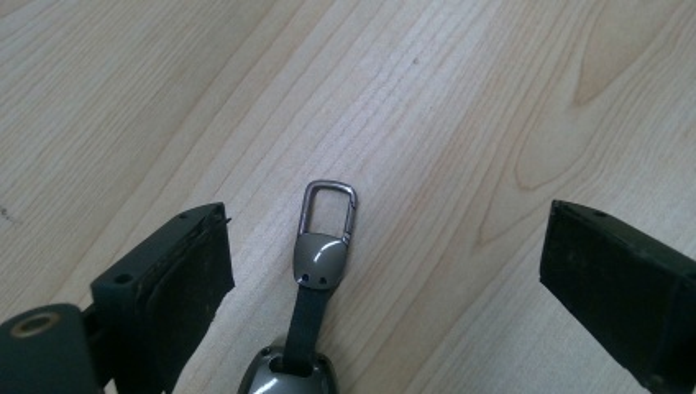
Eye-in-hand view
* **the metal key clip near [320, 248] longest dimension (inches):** 1.7
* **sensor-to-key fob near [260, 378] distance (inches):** 5.0
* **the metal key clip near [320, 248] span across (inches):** 0.8
